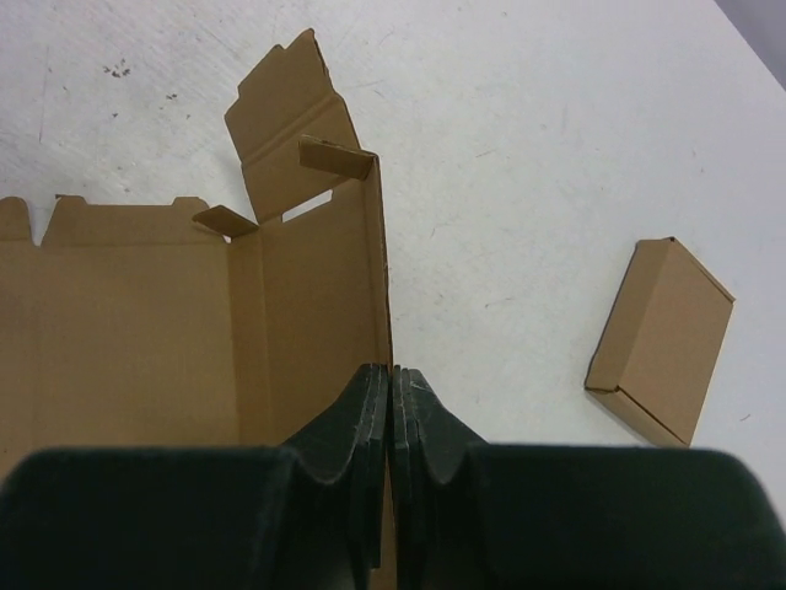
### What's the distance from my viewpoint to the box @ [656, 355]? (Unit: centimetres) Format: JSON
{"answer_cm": 32.7}

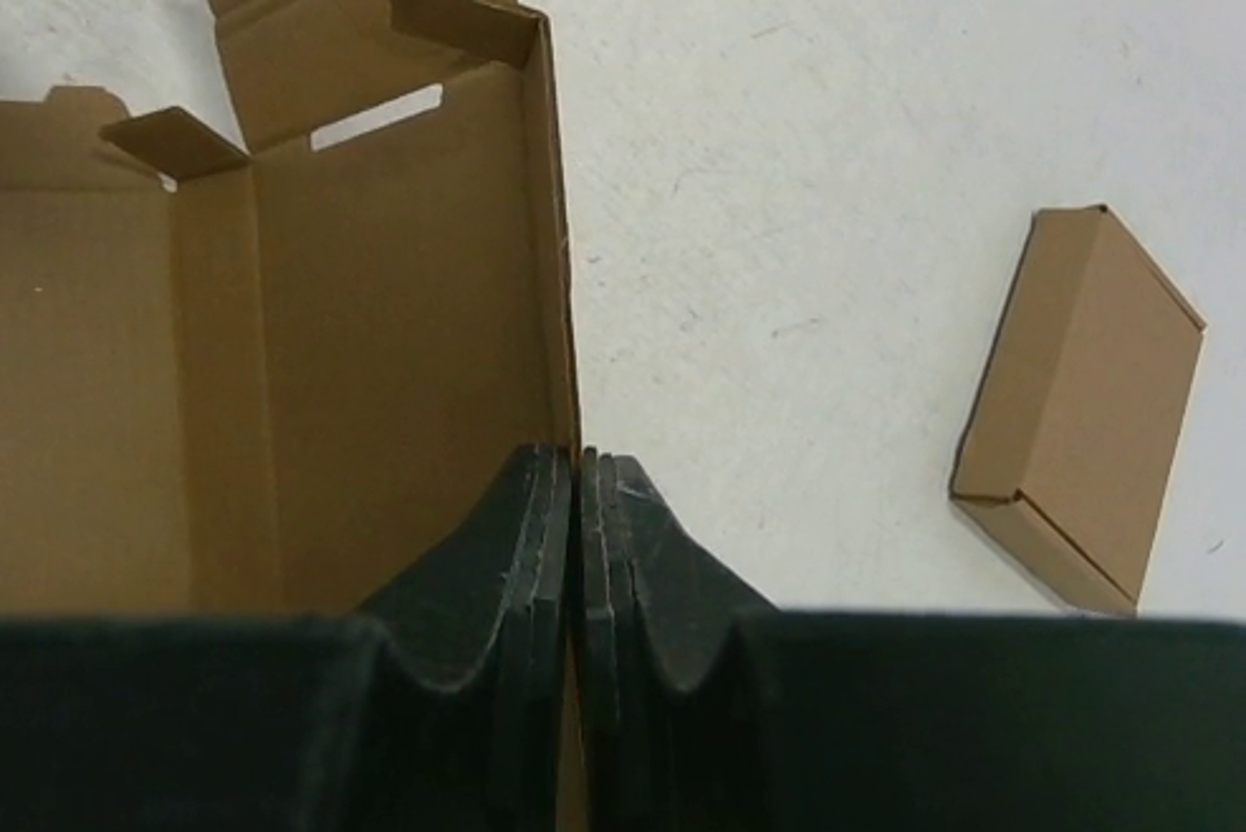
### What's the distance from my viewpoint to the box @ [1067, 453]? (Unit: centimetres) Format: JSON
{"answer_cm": 34.6}

